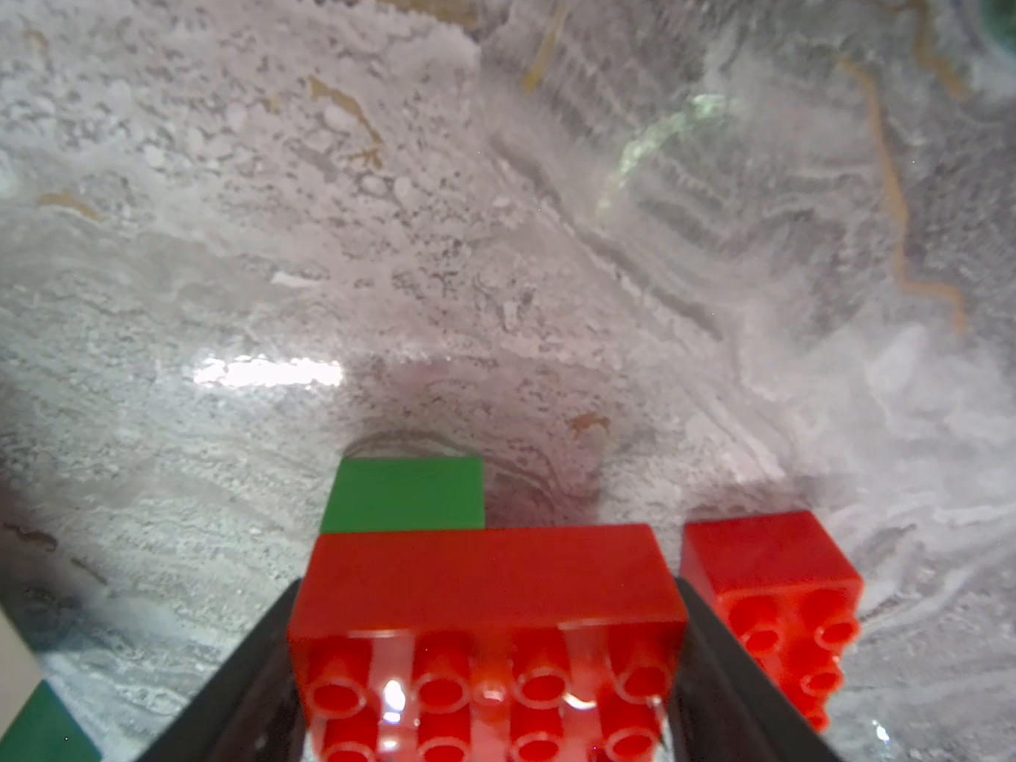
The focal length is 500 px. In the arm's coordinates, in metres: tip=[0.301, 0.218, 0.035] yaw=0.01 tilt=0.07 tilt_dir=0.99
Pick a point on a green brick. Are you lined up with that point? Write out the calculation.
Green brick: pixel (402, 504)
Going straight down, the gripper lands at: (486, 608)
Gap right in the image ≈ -0.017 m
Gap up in the image ≈ 0.012 m
Image right, in the arm's axes = (cos(yaw), sin(yaw)) = (cos(0.01), sin(0.01)) = (1.000, 0.010)
Image up, in the arm's axes = (-sin(yaw), cos(yaw)) = (-0.010, 1.000)
Move = gap right * image right + gap up * image up = -0.017 * (1.000, 0.010) + 0.012 * (-0.010, 1.000) = (-0.017, 0.012) m
New position = tip + move = (0.301, 0.218) + (-0.017, 0.012) = (0.284, 0.230) m
Distance to move = sqrt((-0.017)^2 + 0.012^2) = 0.021 m
Lined up (within 0.02 m)? 0.021 >= 0.02, so no
